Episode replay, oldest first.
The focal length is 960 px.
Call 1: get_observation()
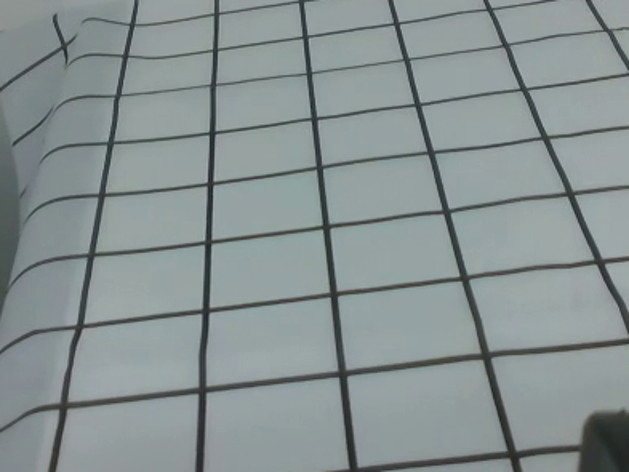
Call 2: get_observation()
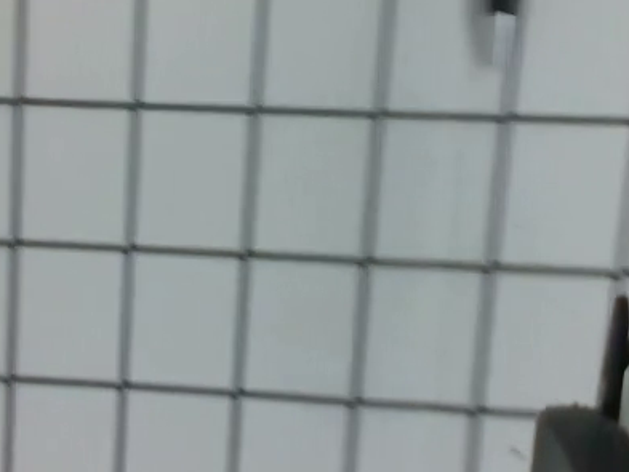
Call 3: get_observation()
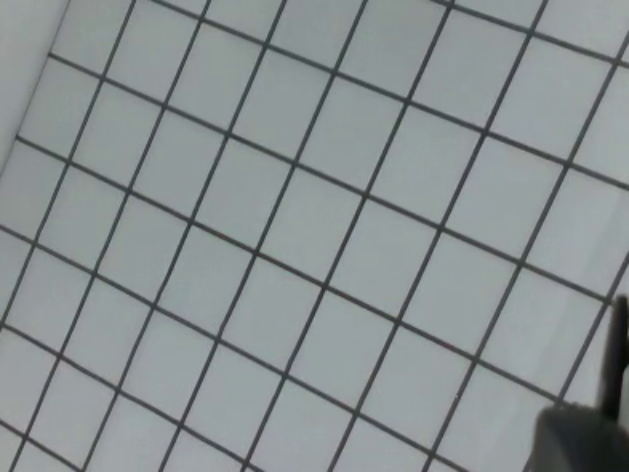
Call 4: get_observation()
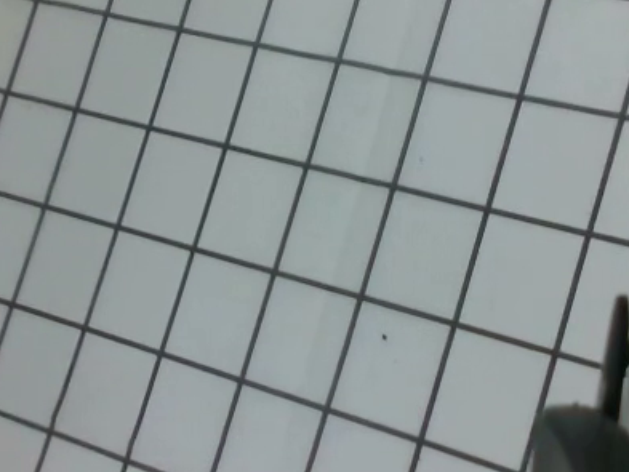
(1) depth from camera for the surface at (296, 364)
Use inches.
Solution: The depth is 16.2 inches.
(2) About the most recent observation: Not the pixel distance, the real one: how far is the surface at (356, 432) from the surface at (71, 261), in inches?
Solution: Somewhere around 6.1 inches.
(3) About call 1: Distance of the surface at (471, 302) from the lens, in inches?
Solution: Roughly 14.2 inches from the viewpoint.
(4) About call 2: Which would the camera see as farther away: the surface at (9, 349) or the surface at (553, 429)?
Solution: The surface at (9, 349), I'd say.
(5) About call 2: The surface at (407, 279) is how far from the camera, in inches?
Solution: It's roughly 12.6 inches from the lens.
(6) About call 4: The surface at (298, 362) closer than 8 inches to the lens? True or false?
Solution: false
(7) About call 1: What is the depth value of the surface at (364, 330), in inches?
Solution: The depth is 14.0 inches.
